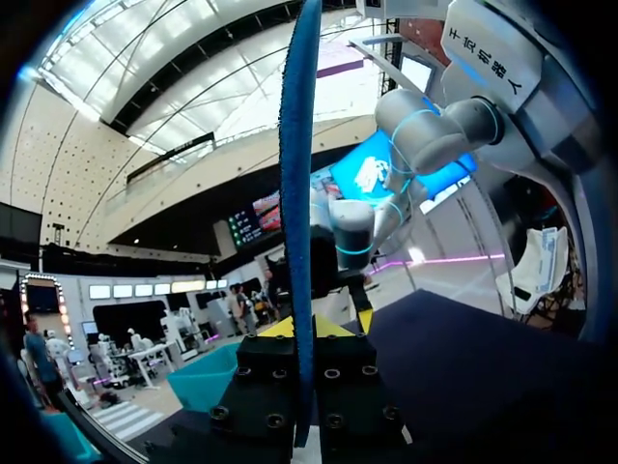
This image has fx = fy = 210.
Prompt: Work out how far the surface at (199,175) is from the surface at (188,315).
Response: The estimated distance from the surface at (188,315) to the surface at (199,175) is 436 cm.

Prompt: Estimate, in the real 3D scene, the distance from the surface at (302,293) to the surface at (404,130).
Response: Measured point to point, the surface at (302,293) and the surface at (404,130) are 38 cm apart.

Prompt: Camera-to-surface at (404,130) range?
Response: The camera's distance to the surface at (404,130) comes out to 32 cm.

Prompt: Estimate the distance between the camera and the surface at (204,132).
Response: Measured from the camera, the surface at (204,132) is 478 cm away.

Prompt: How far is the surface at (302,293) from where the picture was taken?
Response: From where the picture was taken, the surface at (302,293) is about 6 cm away.

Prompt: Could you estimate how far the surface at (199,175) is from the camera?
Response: The distance from the camera to the surface at (199,175) is 543 cm.

